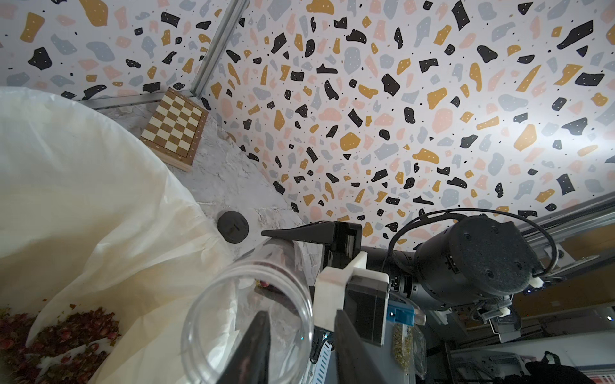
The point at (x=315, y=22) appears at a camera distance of 59 centimetres.
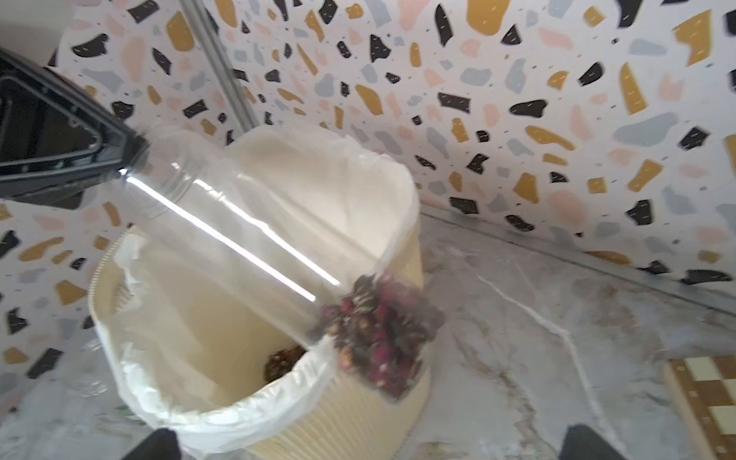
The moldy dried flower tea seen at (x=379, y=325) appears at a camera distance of 18 centimetres.
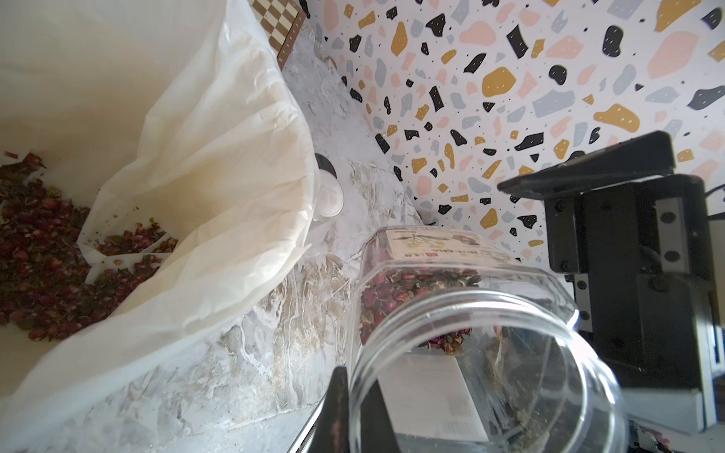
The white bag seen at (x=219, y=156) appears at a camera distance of 20 centimetres.
